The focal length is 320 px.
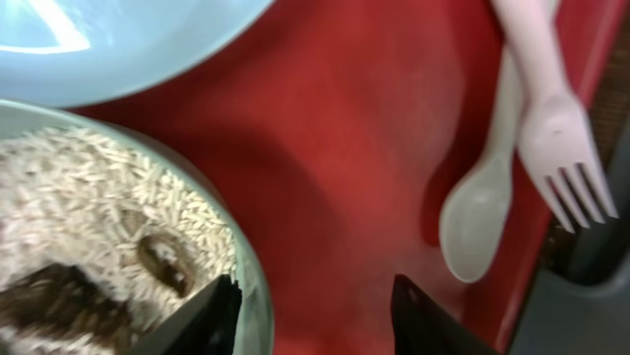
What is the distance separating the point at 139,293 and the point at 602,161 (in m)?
0.204

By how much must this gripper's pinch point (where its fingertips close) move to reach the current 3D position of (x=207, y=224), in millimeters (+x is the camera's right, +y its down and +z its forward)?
(-34, -19, 8)

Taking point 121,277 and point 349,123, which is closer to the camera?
point 121,277

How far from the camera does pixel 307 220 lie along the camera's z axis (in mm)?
129

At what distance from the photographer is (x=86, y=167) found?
92 millimetres

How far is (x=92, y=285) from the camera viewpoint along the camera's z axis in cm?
9.8

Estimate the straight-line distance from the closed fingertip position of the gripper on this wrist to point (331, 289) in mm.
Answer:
49

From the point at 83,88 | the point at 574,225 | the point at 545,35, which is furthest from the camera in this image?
the point at 574,225

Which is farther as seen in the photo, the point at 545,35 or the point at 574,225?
the point at 574,225

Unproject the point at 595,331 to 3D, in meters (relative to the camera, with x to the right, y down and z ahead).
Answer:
(0.127, 0.070, 0.145)

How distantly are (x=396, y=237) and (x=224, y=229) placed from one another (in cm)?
7.4

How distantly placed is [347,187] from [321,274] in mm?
41

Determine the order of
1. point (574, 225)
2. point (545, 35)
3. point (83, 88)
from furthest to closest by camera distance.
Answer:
point (574, 225) → point (545, 35) → point (83, 88)

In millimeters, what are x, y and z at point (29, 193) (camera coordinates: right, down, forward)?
(-83, 4, 91)

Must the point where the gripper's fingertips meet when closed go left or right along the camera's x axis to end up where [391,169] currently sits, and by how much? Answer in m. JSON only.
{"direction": "right", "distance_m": 0.031}

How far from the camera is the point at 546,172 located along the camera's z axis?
0.126 metres

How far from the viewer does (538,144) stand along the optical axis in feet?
0.398

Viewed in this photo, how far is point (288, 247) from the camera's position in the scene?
0.131 meters

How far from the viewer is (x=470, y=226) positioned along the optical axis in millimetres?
135

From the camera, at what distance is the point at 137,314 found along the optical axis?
0.339 ft

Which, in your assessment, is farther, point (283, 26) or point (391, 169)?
point (391, 169)

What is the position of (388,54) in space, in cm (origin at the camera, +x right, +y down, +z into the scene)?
(2.6, -4.5, 11.5)

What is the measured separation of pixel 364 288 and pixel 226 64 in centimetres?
10.9

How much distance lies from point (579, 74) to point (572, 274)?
3.98 inches

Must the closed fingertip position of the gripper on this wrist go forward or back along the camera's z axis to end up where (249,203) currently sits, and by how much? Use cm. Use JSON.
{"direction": "forward", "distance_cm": 2.7}

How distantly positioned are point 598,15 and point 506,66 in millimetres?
39

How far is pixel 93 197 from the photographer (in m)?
0.094
